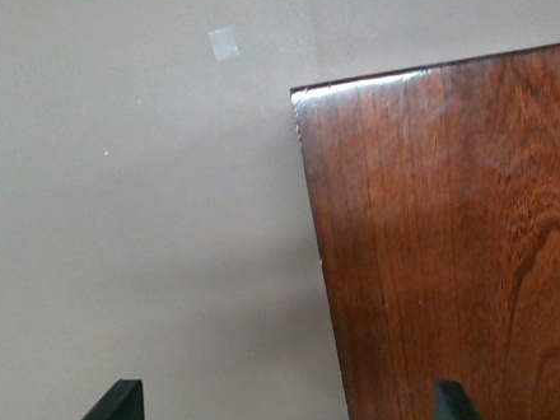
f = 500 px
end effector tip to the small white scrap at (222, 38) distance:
42.2 cm
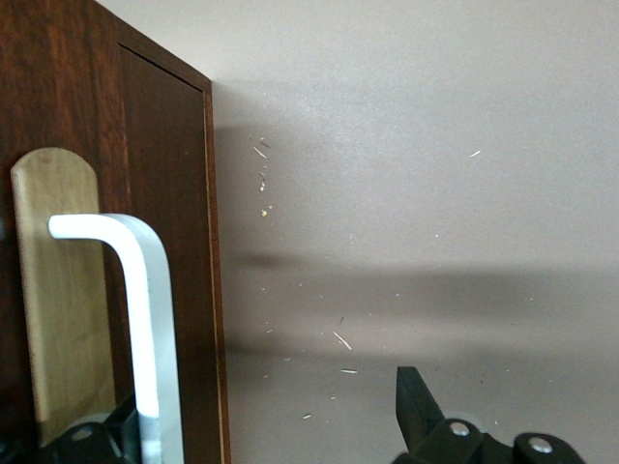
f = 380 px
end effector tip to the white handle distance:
9.1 cm
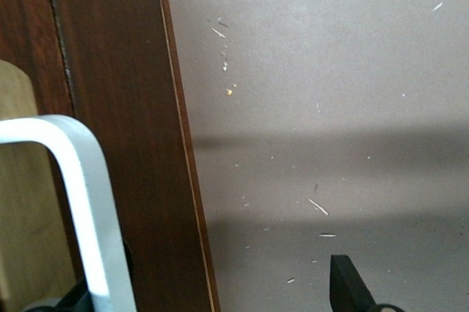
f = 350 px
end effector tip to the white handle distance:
9.3 cm
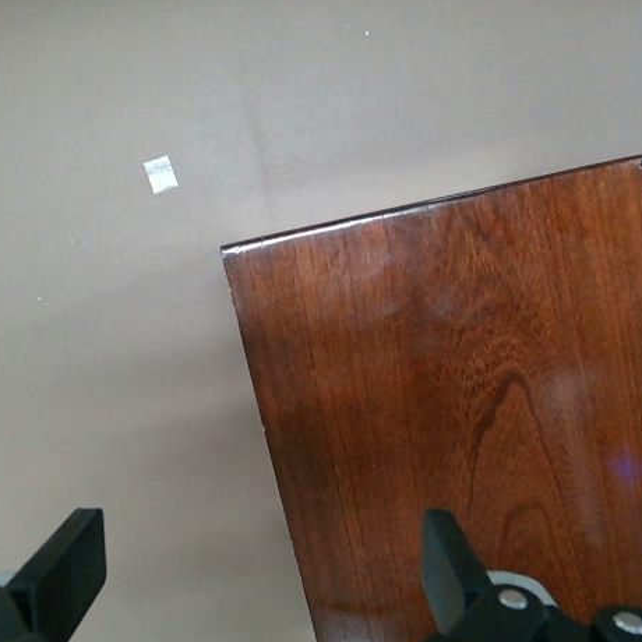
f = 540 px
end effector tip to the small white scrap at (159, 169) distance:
41.4 cm
